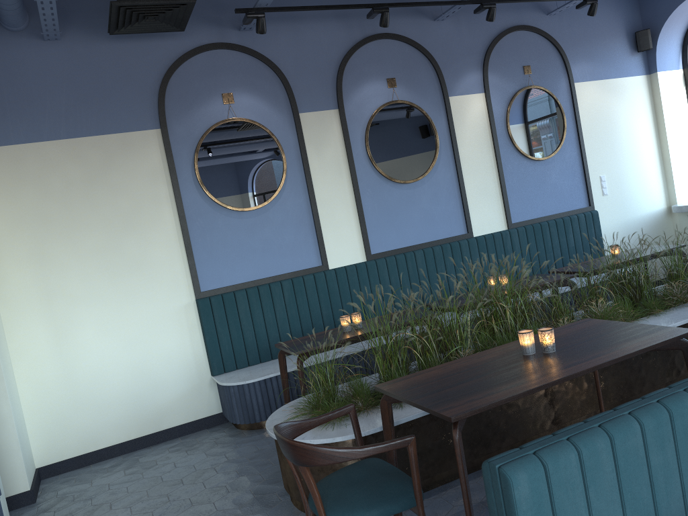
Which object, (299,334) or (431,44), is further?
(431,44)

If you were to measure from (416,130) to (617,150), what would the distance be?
9.29ft

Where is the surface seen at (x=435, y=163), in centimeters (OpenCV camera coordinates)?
(96, -99, 627)

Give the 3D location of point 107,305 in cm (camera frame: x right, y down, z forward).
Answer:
(-199, 40, 502)

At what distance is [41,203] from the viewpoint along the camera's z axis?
483 centimetres

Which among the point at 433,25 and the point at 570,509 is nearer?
the point at 570,509

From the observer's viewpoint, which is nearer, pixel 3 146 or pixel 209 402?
pixel 3 146

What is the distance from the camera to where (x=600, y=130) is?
7.23m

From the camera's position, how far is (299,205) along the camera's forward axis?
570 cm

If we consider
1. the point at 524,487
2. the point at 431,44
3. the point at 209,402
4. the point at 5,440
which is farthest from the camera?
the point at 431,44

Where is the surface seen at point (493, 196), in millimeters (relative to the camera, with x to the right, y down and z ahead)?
(1654, -680, 6594)

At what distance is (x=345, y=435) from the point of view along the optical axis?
3.17 metres

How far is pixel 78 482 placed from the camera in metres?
4.59

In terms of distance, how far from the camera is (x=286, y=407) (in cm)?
387

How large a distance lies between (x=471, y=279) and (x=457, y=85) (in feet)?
6.86

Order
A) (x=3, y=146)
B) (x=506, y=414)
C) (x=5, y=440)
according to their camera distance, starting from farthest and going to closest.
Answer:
(x=3, y=146) → (x=5, y=440) → (x=506, y=414)

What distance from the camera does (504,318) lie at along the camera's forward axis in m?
4.14

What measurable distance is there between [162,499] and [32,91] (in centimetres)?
335

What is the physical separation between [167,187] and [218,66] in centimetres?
121

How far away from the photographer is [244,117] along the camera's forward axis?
550cm

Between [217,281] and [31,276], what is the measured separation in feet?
4.91

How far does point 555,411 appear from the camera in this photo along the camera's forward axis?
373cm

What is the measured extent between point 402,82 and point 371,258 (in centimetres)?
186
